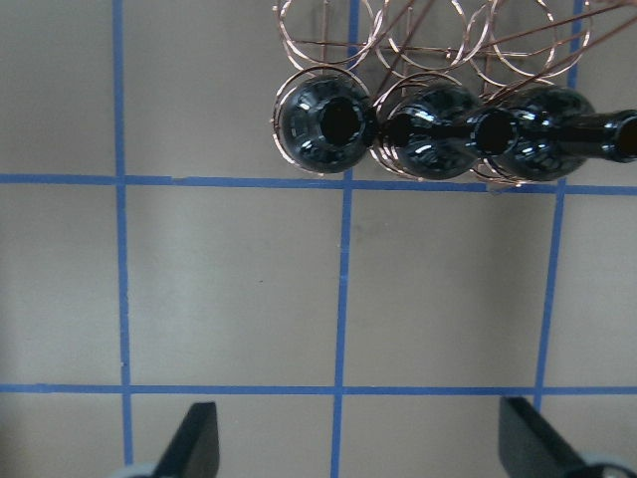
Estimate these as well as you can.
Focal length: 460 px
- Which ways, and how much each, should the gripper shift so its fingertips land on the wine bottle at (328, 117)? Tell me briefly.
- Travel 0.3 inches to the left, 4.5 inches up and 3.6 inches forward.
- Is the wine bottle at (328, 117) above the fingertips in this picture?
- Yes.
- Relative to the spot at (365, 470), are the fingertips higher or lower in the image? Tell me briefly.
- The fingertips are higher in the image.
